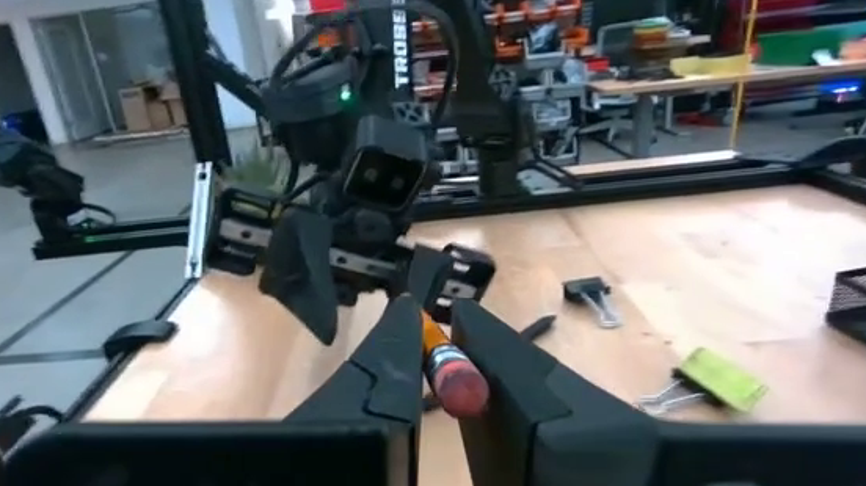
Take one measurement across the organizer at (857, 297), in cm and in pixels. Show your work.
Physical size ≈ 4.6 cm
Edges: (855, 270), (855, 337)
Size in the image = 337 - 270 = 67 px
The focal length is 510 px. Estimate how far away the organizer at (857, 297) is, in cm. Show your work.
Depth = focal length · physical size / size in the image = 510 · 4.6 / 67 = 35.0 cm
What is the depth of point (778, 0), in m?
3.799
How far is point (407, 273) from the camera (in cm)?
31.5
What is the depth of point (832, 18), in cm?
349.8
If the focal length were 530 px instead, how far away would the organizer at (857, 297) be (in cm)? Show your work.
Depth = focal length · physical size / size in the image = 530 · 4.6 / 67 = 36.4 cm
